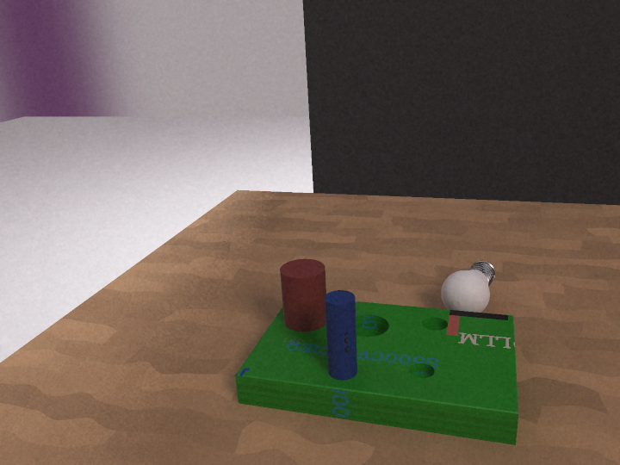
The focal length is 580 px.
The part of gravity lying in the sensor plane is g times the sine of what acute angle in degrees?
69
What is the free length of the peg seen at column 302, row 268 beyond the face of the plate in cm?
2.7
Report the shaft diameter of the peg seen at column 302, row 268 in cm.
2.1
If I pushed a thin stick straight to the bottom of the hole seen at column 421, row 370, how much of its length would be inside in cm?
0.4
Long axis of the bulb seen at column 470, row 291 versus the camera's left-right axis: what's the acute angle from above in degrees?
56
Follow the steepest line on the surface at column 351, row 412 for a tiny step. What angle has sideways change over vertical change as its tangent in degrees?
0
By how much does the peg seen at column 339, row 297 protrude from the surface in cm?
3.3
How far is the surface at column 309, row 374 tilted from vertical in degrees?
90
